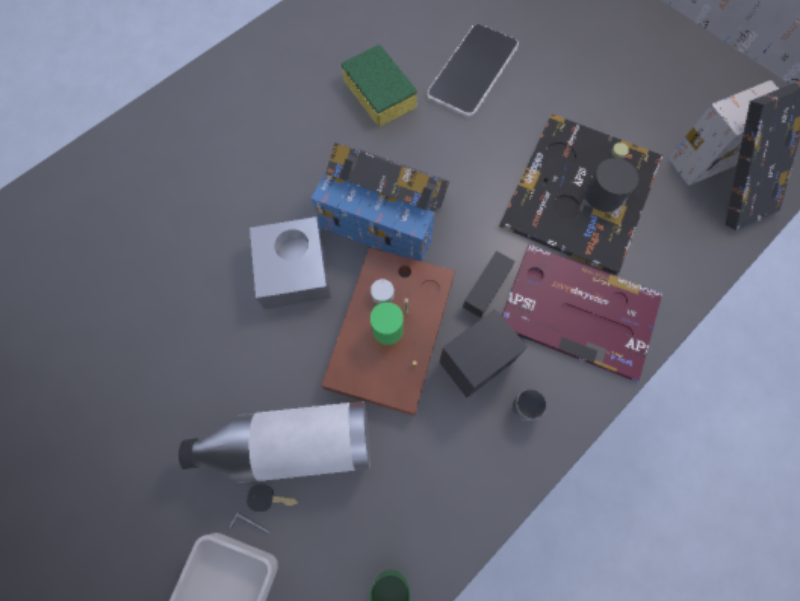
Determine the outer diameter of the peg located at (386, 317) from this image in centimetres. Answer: 3.5 centimetres
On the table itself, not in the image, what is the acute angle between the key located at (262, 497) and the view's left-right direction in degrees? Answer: 8°
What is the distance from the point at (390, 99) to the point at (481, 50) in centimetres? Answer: 17.2 centimetres
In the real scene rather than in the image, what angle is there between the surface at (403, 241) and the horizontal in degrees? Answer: 89°
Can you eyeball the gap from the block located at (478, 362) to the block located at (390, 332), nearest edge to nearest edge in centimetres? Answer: 1.0 centimetres
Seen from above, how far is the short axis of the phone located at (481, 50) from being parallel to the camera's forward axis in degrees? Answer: 60°
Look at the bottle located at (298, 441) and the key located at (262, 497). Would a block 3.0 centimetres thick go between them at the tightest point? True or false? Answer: false
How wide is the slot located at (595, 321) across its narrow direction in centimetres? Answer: 1.7 centimetres
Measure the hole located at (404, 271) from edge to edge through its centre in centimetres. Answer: 1.6 centimetres
